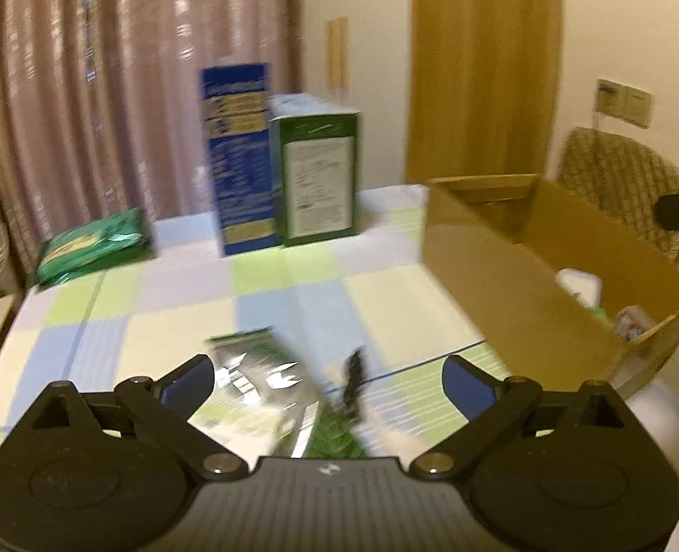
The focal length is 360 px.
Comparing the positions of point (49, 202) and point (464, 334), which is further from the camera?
point (49, 202)

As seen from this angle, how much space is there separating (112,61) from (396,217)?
1203mm

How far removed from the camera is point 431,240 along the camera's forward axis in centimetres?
48.7

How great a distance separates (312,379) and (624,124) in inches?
36.95

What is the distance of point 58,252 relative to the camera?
1.520 feet

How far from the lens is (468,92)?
0.72 meters

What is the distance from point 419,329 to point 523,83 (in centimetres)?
75.3

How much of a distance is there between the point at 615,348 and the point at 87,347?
54.2 centimetres

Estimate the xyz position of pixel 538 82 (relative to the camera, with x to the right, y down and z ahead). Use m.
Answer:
(0.539, -0.514, 0.769)

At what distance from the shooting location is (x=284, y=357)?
323 mm

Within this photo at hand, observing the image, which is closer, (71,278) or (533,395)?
(533,395)

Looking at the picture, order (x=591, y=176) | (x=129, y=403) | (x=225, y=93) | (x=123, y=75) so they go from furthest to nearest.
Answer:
(x=123, y=75), (x=591, y=176), (x=225, y=93), (x=129, y=403)

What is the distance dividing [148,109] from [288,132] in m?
1.05

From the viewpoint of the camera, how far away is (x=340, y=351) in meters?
0.39

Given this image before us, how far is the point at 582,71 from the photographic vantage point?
70.3cm

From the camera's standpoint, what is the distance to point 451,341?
15.79 inches

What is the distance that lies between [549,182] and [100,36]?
4.771ft

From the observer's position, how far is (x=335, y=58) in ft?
3.07

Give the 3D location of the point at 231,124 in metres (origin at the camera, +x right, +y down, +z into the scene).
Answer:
(-0.141, -0.200, 0.437)

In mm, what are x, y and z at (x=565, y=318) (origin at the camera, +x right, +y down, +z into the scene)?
(192, 37, 265)

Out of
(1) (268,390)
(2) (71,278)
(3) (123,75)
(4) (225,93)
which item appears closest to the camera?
(1) (268,390)

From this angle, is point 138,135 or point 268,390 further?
point 138,135

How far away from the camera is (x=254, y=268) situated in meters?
0.52
